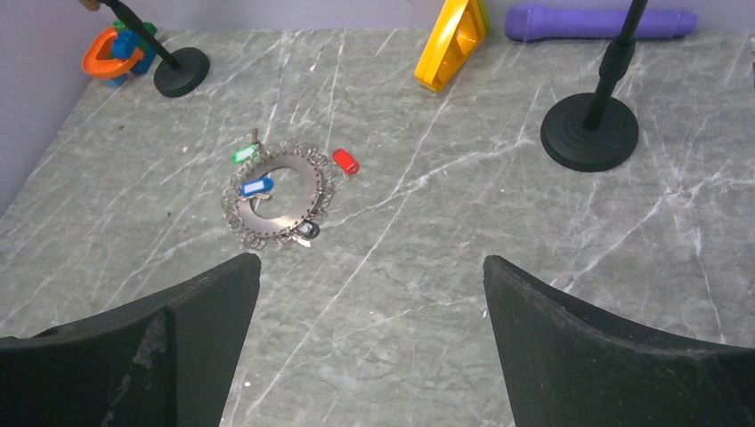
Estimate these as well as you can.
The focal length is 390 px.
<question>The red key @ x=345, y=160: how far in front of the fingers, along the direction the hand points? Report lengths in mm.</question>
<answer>329</answer>
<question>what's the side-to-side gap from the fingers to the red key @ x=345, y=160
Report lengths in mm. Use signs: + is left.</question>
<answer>52</answer>
